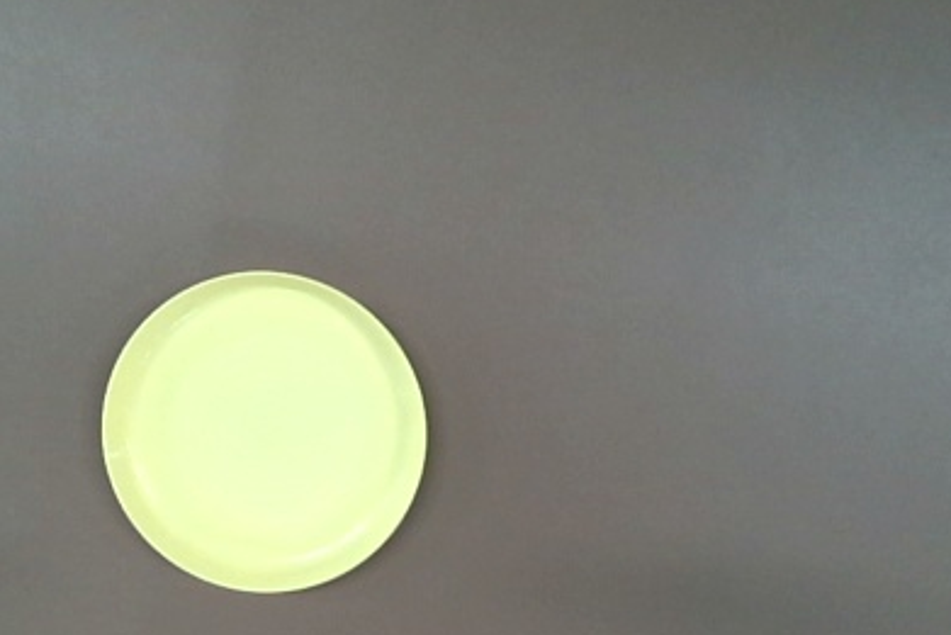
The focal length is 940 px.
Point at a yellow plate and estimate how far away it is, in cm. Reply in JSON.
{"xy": [263, 431], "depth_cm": 55.0}
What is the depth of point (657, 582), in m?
0.565
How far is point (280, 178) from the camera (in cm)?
53.1
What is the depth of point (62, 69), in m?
0.524
